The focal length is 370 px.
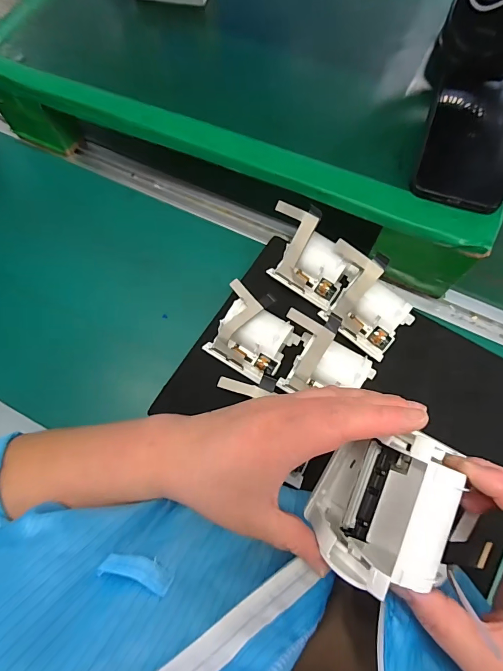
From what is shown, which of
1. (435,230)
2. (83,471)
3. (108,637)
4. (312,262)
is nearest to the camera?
(108,637)

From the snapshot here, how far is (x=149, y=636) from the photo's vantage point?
17.1cm

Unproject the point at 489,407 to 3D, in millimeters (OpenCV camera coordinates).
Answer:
(242, 73, 376)

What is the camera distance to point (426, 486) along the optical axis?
188mm

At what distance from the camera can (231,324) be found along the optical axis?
0.367 metres

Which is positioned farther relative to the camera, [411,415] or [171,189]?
[171,189]

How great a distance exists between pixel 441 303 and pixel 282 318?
198mm

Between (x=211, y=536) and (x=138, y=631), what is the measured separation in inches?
2.41

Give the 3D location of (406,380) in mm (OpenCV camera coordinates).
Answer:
(163, 47, 389)

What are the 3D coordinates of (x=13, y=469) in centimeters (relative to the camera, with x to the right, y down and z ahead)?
(-16.7, 9.4, 25.9)

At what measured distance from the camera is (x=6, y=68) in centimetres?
40.8

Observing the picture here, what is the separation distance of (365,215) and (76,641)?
0.363 m

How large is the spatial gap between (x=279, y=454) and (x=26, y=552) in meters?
0.139

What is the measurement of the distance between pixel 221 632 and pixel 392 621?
0.095 meters

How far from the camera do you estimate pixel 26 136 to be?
50.3cm

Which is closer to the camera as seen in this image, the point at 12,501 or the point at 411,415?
the point at 411,415

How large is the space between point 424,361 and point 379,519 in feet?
0.691

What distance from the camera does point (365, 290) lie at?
0.366 m

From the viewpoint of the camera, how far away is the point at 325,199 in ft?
1.177

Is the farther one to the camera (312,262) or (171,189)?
(171,189)

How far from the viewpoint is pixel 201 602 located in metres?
0.194

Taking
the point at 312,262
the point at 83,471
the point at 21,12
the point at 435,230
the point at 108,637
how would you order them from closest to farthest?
the point at 108,637
the point at 83,471
the point at 435,230
the point at 312,262
the point at 21,12

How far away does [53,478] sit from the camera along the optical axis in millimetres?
253
